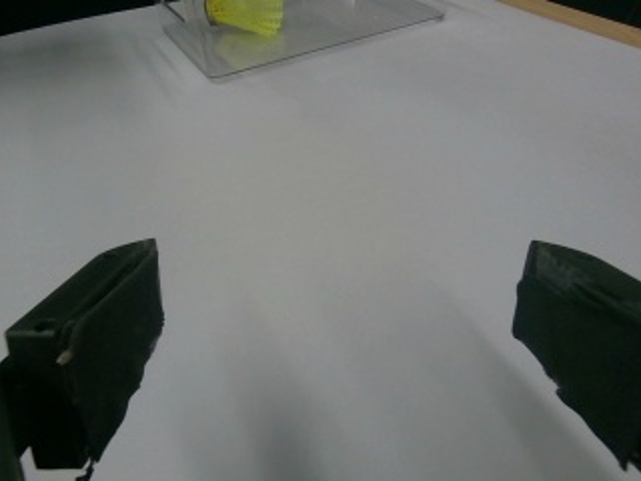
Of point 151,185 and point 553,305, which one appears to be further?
point 151,185

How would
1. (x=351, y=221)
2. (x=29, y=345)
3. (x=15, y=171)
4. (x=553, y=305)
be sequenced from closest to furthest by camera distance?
(x=29, y=345) → (x=553, y=305) → (x=351, y=221) → (x=15, y=171)

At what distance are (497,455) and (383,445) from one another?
39 millimetres

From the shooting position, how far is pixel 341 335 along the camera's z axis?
187 mm

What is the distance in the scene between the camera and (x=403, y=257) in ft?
0.712

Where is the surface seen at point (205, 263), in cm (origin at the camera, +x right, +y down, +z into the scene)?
(-5.9, 1.2, 21.8)

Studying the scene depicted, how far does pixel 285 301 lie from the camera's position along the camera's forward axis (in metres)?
0.200

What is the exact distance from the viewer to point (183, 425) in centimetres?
16.1

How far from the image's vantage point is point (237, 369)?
0.580ft

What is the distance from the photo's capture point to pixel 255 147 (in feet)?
0.946

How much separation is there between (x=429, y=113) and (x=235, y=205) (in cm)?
15.7

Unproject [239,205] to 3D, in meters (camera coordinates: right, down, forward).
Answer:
(-0.047, -0.020, 0.248)

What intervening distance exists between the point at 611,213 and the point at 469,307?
0.342 feet

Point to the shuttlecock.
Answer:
(245, 15)

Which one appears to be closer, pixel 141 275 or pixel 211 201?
pixel 141 275

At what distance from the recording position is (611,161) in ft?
0.877

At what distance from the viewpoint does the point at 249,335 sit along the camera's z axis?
0.616 feet

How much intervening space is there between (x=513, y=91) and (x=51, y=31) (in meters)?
0.485
